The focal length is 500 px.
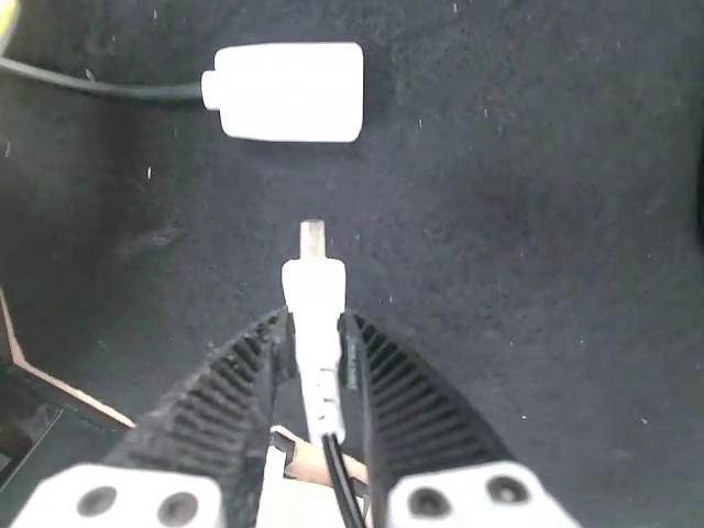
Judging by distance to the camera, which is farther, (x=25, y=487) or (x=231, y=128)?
(x=25, y=487)

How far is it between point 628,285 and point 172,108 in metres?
0.20

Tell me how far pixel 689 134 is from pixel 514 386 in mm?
128

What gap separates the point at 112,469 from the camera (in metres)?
0.08

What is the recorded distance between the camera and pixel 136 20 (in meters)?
0.17

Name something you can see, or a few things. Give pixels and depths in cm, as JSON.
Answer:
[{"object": "held plug", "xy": [316, 288], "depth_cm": 12.9}]

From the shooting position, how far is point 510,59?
0.17 meters

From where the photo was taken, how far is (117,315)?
0.756ft

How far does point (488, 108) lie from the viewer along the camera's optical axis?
0.18 metres

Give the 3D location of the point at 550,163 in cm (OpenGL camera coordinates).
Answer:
(7.7, 3.5, -18.8)

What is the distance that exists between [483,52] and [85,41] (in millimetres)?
139

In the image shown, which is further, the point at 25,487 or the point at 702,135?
the point at 25,487

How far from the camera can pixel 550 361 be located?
0.23 meters

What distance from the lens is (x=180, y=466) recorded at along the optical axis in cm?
8.0

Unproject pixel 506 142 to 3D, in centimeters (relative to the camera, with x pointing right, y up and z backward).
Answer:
(6.0, 4.2, -18.6)

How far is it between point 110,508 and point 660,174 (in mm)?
203

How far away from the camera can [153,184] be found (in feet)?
0.66

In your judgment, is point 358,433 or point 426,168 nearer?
point 426,168
